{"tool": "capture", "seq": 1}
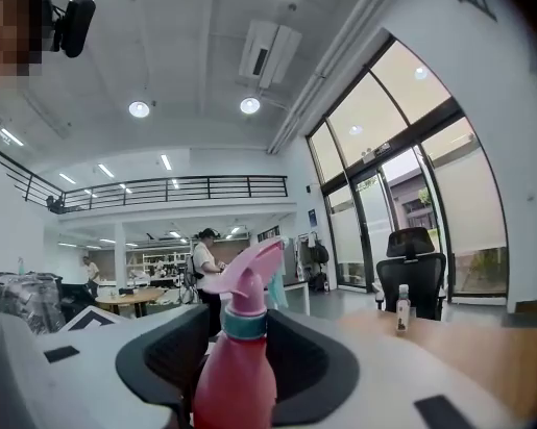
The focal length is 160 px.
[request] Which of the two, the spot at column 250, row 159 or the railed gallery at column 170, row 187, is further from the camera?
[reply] the spot at column 250, row 159
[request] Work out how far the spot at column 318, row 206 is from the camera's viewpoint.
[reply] 4.07 m
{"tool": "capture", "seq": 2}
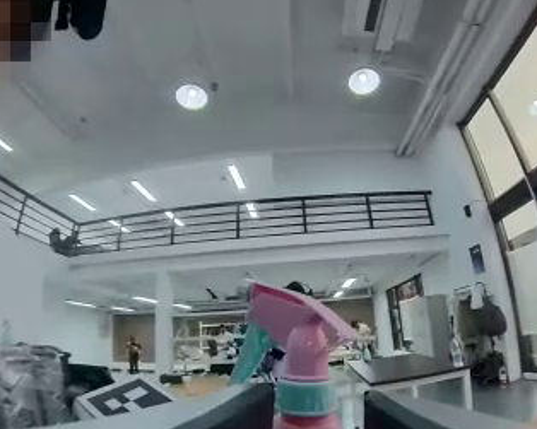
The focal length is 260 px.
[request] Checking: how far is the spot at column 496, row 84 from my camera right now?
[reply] 2.84 m
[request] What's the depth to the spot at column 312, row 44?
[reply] 3.64 m
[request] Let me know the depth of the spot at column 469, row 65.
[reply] 2.90 m
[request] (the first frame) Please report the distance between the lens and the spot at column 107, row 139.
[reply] 3.21 m
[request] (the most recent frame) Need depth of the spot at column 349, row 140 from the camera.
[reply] 4.43 m
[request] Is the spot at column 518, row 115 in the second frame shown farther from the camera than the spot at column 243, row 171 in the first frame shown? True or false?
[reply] false
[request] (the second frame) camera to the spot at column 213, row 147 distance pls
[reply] 4.53 m
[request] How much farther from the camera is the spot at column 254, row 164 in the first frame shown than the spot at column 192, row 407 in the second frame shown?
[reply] 4.94 m
